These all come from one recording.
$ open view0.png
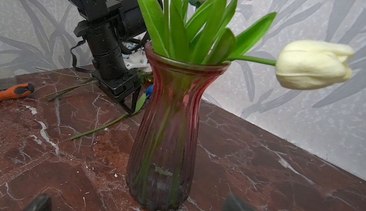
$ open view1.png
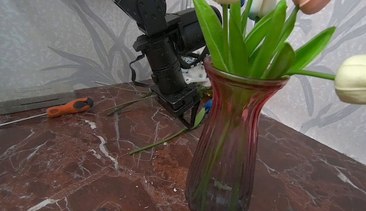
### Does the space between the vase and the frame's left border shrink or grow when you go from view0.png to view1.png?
Grow

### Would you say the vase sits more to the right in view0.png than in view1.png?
No

